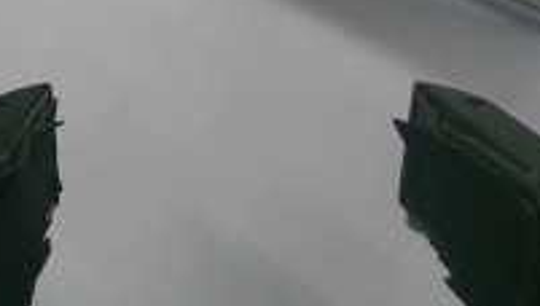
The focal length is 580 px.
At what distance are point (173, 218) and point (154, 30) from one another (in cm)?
6.8

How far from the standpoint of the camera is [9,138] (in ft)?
0.26

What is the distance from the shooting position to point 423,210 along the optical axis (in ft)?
0.34

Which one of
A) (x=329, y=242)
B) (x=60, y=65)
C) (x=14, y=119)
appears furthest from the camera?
(x=60, y=65)

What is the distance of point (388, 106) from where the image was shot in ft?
0.60

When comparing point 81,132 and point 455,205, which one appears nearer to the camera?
point 455,205

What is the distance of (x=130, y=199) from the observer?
0.543 ft

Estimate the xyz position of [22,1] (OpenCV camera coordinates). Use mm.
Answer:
(-89, -55, 196)

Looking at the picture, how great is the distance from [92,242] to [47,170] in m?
0.07

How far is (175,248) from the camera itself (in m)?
0.16

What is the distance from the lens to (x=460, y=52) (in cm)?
19.5

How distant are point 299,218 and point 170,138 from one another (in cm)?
4.5

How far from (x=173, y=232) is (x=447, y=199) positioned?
87mm

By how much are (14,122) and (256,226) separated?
3.64 inches

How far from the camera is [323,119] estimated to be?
18.1cm

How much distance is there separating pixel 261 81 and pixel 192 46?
1.05 inches

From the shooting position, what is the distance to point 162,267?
6.21 inches

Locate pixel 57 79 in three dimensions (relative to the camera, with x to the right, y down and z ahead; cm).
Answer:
(-7.0, -2.4, 18.2)

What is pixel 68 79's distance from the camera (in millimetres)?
182

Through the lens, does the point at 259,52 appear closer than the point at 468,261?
No

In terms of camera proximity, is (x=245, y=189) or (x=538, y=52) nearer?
(x=245, y=189)

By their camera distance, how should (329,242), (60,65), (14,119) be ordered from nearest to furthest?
1. (14,119)
2. (329,242)
3. (60,65)

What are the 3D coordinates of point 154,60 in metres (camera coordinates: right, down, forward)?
(-0.038, -0.030, 0.187)
